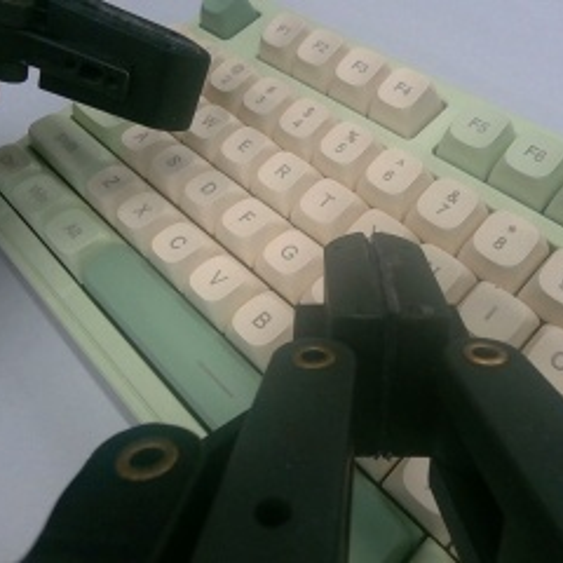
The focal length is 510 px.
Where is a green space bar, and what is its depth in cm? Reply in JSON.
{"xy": [209, 376], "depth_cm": 12.5}
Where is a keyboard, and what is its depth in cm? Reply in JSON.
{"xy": [163, 228], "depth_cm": 15.1}
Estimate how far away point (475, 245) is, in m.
0.131
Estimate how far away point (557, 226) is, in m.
0.137
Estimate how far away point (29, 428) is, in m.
0.153
